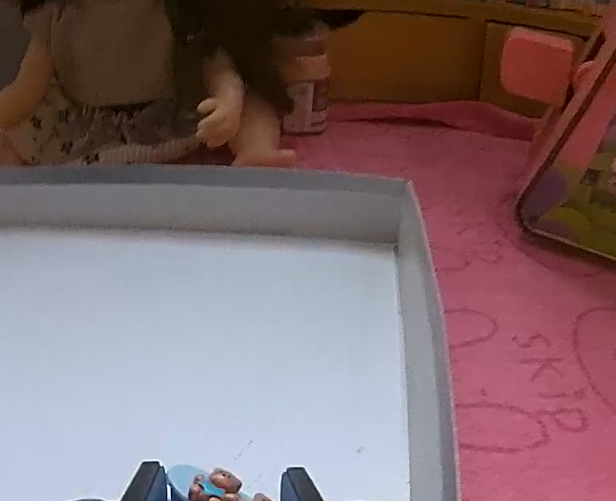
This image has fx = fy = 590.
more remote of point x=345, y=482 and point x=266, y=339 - point x=266, y=339
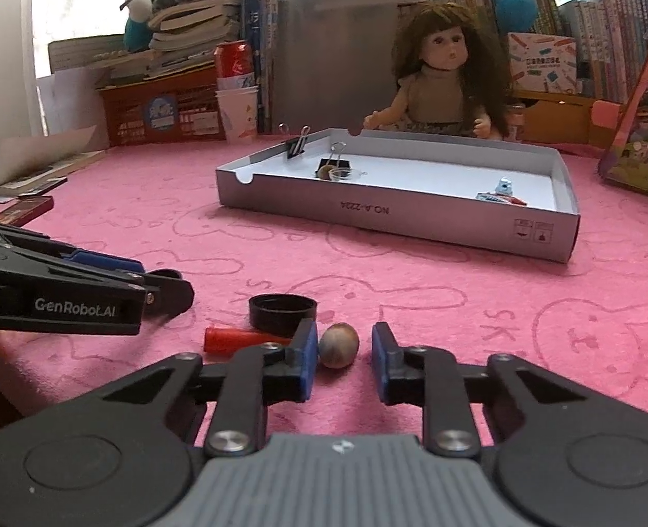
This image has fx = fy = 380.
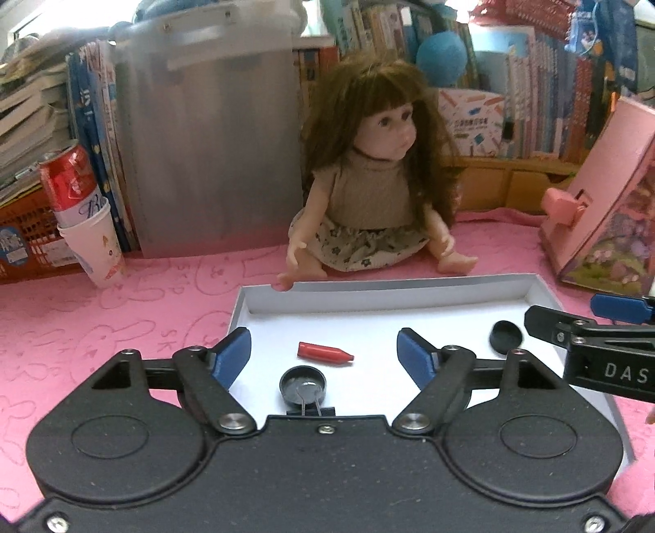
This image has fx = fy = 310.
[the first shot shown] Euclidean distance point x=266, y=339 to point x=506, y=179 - 0.209 m
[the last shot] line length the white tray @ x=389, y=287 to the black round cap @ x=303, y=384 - 0.117 m
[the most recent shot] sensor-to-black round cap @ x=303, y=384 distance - 0.207 m
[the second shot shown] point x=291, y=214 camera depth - 0.315 m
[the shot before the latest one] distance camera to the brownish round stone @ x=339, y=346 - 0.153 m
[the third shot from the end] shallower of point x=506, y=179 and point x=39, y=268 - point x=39, y=268
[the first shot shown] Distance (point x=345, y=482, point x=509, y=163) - 0.271 m
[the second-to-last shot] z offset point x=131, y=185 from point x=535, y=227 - 0.229 m
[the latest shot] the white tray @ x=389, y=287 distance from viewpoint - 0.271 m
